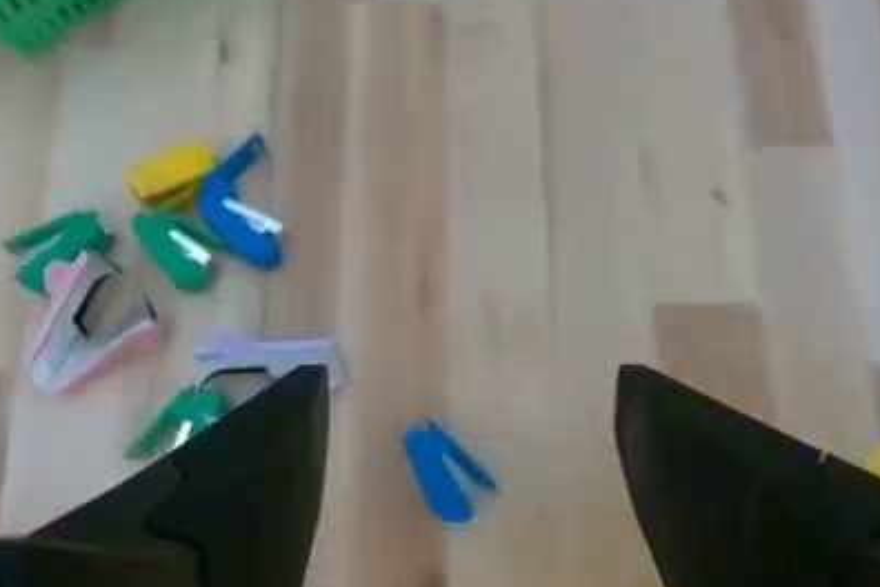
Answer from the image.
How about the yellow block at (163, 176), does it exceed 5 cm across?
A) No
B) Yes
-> A)
